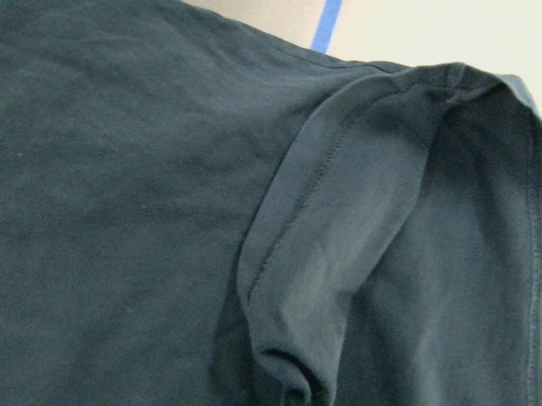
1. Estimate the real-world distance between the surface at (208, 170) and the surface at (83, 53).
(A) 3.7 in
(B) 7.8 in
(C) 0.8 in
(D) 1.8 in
(A)
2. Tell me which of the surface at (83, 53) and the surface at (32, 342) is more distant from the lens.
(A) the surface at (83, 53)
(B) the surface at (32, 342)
(A)
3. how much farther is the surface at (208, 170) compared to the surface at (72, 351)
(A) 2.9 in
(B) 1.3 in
(B)
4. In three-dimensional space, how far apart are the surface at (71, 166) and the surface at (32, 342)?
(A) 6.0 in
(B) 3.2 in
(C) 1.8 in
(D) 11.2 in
(B)
